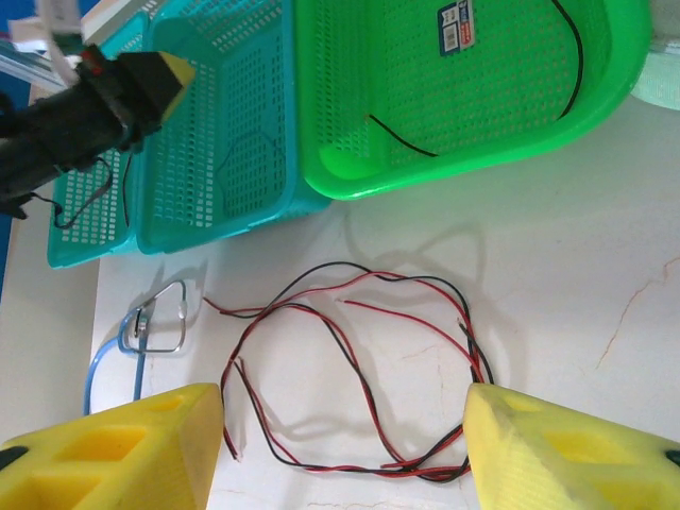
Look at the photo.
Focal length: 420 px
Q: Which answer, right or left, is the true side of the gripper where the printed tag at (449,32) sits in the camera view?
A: right
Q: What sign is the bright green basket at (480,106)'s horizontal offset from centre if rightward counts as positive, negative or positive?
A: positive
